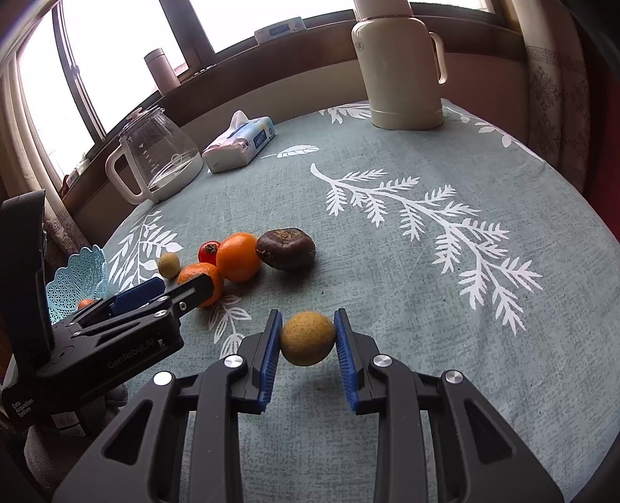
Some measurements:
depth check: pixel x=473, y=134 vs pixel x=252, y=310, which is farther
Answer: pixel x=473, y=134
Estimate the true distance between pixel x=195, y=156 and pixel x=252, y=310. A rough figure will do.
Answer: approximately 0.43 m
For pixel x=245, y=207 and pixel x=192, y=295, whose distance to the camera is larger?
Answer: pixel x=245, y=207
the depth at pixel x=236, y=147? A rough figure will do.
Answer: approximately 0.35 m
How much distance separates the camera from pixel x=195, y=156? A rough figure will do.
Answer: approximately 0.44 m
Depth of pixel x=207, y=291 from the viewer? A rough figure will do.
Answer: approximately 0.16 m
